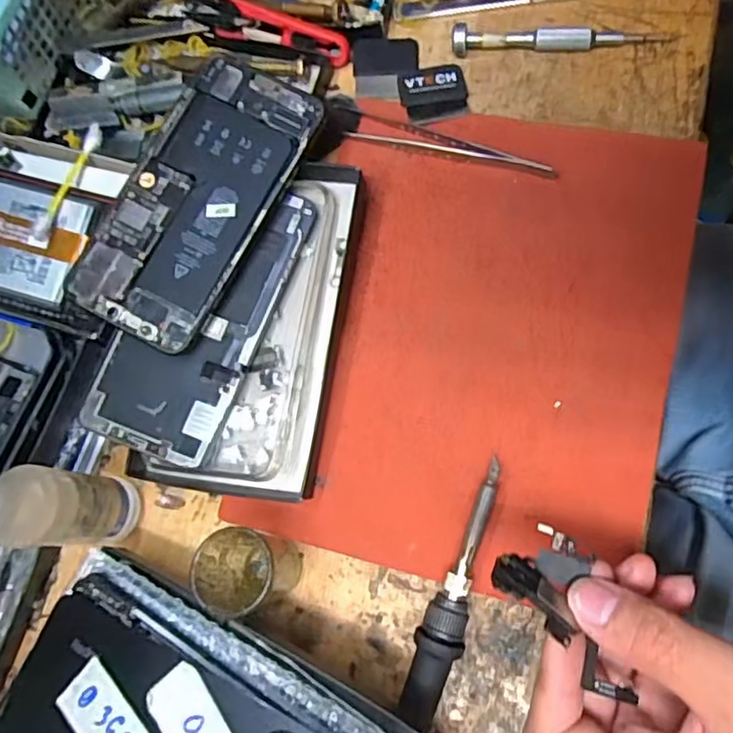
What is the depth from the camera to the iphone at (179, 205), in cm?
32.2
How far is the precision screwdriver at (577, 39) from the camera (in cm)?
36.2
